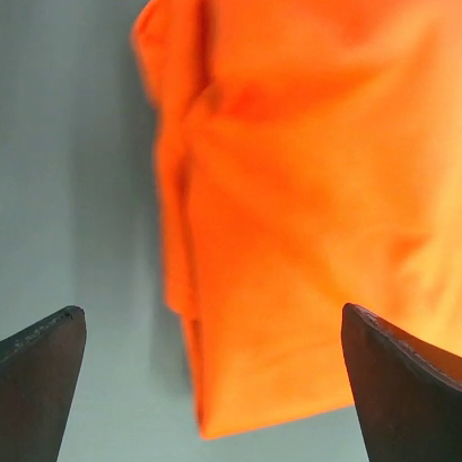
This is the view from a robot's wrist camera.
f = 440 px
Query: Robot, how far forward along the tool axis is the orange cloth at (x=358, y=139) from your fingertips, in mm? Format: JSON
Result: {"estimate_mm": 74}
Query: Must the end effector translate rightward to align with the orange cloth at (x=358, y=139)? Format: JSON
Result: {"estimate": true}
